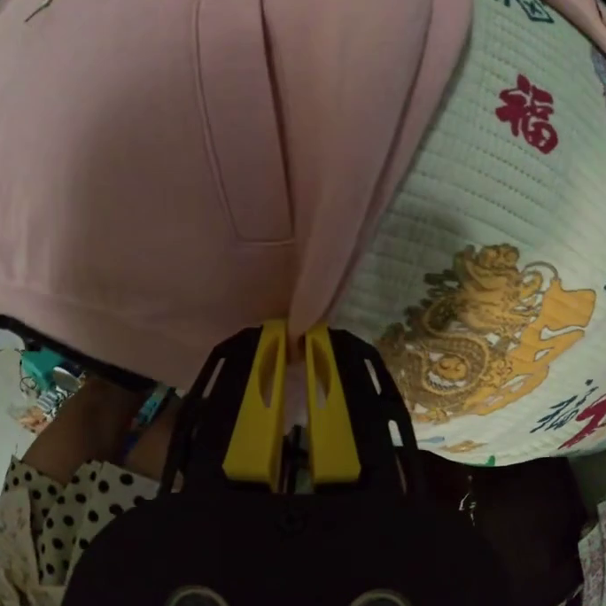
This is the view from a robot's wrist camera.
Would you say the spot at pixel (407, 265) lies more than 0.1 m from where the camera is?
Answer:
Yep
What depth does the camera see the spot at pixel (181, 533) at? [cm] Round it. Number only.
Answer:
3
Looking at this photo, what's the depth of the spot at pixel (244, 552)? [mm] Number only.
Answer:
33
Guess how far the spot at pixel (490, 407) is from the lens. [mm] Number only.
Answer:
172
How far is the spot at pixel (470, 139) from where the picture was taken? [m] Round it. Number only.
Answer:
0.10
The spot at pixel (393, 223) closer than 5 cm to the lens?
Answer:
Nope
